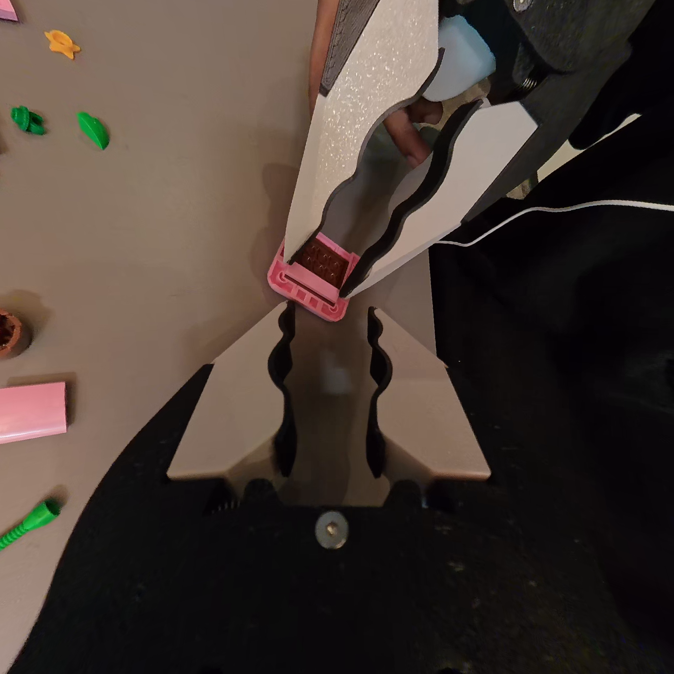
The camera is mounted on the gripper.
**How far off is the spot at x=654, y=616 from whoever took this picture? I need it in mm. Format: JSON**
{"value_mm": 153}

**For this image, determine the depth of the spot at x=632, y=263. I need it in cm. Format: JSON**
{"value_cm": 16}

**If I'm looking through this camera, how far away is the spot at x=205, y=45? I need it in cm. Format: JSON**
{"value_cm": 15}

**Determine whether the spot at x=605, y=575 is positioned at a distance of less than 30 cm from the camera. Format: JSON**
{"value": true}

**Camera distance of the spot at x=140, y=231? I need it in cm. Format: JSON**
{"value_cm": 12}

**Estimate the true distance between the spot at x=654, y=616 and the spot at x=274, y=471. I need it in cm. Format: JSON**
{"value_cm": 24}

